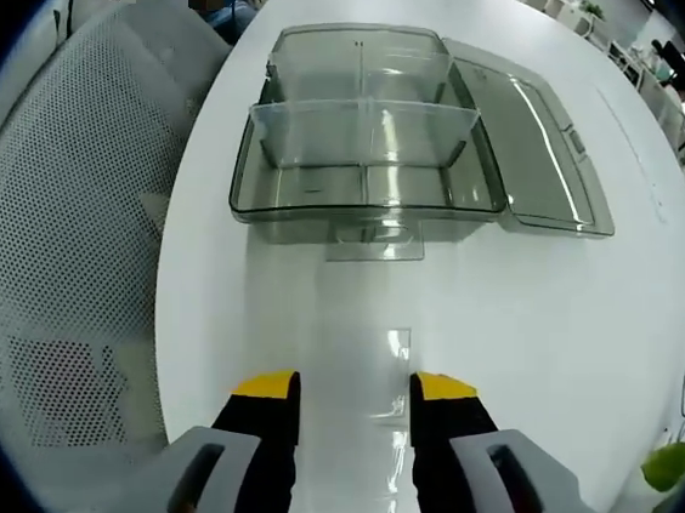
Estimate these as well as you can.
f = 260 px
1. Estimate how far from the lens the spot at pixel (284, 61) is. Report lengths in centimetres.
11.9 cm.
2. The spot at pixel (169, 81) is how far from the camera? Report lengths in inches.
6.2 in.
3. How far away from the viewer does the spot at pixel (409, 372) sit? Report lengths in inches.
4.6 in.
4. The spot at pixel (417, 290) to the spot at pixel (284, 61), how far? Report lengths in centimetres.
15.5 cm.
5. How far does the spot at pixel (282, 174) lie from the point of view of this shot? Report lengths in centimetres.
14.8 cm.
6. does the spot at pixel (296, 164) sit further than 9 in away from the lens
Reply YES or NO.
NO.
